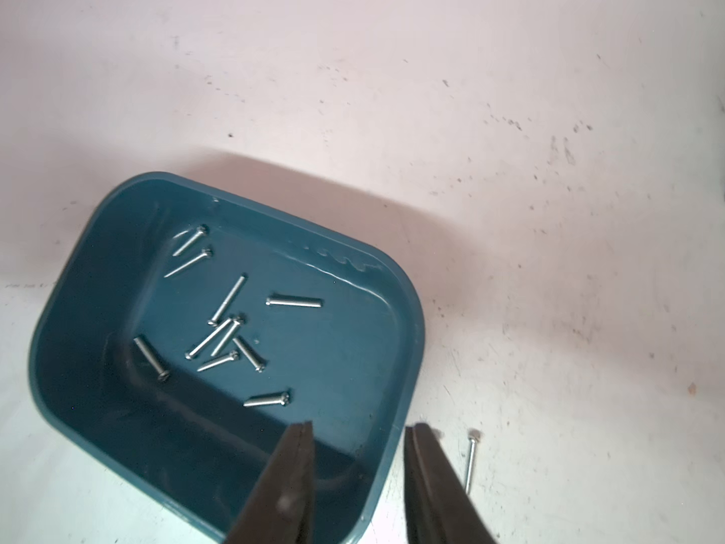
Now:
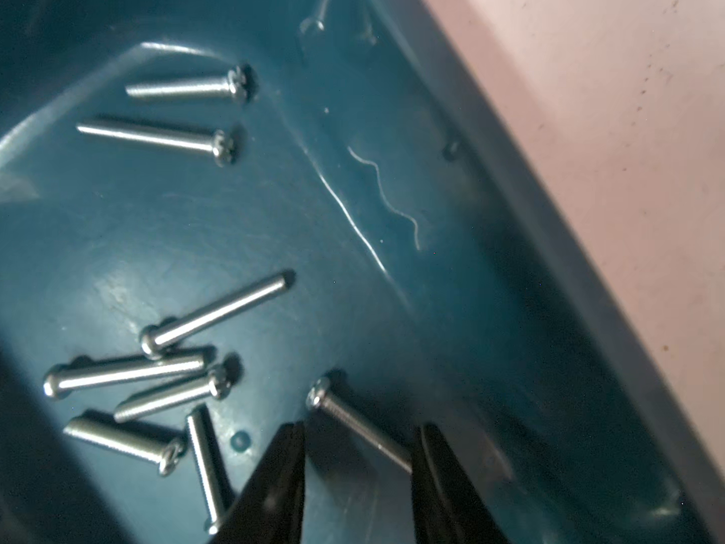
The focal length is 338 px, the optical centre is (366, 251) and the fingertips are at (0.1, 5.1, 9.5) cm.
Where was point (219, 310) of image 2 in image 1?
[228, 299]
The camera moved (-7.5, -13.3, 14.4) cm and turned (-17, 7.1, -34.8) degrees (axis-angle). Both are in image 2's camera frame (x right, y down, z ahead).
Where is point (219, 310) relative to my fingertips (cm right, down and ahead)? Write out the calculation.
Same point in image 1: (228, 299)
Lens distortion: small
Corrected for the turn = (228, 299) rotated by (17, -7.1, 34.8) degrees = (200, 93)
Parallax in y = 93 - 310 = -217 px
Pixels from centre = 93 - 251 = -158 px
Depth = (focal length · move down - pixels from centre · move ahead) / parallax = (338 · (-13.3) - (-158) · 14.4) / (-217) = (-4495.4 - (-2275.2)) / (-217) = -2220.2 / (-217) = 10.2 cm
Right of the camera = (x - centre x) · depth / focal length = (219 - 366) · 10.2 / 338 = -4.4 cm
Down from the camera = (y - centre y) · depth / focal length = (310 - 251) · 10.2 / 338 = 1.8 cm
From the fingertips = (right, down, depth) - fingertips = (-4.4, 1.8, 10.2) - (0.1, 5.1, 9.5) = (-4.5, -3.3, 0.7) cm
If I closed now, would that point be between the fingertips? no
